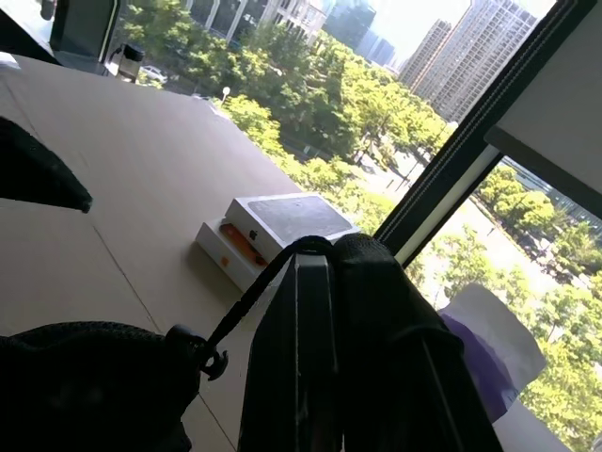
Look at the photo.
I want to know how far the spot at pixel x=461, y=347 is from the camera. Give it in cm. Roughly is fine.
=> 6 centimetres
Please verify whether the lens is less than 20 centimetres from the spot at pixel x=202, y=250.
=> no
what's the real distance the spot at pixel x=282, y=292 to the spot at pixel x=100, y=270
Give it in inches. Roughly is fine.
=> 12 inches
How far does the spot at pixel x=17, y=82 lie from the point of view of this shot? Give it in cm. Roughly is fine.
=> 48 centimetres
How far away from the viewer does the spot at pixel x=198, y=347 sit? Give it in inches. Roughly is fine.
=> 5 inches
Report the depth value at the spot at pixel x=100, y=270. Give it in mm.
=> 323 millimetres
